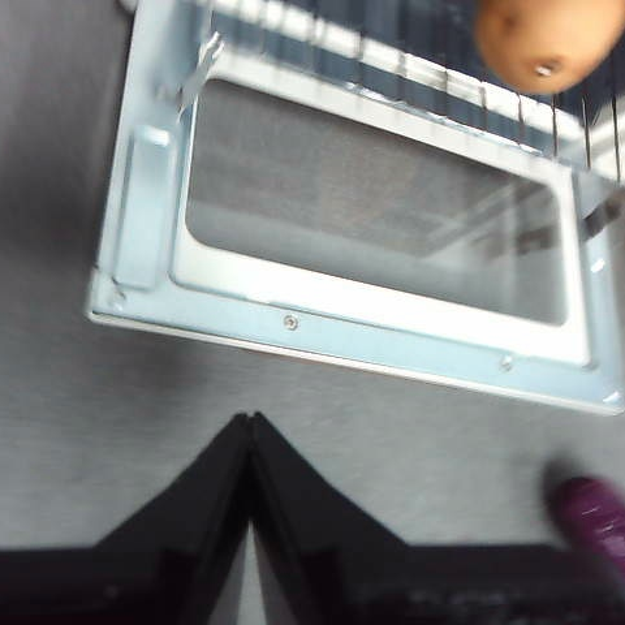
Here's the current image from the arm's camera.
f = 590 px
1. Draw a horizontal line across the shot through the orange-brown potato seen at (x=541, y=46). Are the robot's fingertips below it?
Yes.
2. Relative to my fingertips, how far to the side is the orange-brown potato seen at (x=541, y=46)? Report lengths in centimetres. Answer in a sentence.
Relative to the jaws, the side-to-side position of the orange-brown potato seen at (x=541, y=46) is 12.2 cm to the right.
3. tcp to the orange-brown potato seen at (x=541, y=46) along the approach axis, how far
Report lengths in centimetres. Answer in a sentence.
Only counting the approach direction, the orange-brown potato seen at (x=541, y=46) is forward of the fingertip plane by 16.7 cm.
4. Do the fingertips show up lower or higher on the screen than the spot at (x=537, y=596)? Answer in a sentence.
In the 2D image, the fingertips appear higher than the spot at (x=537, y=596).
